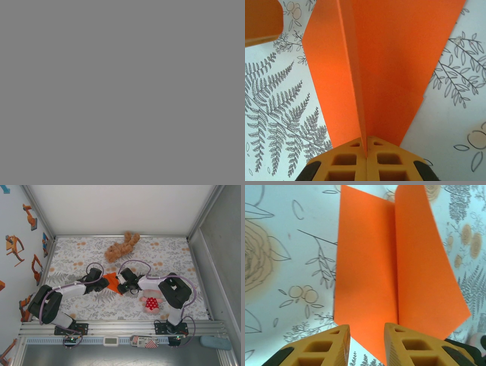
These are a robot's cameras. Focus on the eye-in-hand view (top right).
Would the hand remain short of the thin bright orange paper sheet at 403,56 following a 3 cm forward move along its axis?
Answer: No.
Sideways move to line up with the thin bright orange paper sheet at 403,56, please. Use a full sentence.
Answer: Relative to the jaws, the side-to-side position of the thin bright orange paper sheet at 403,56 is 0.021 m right.
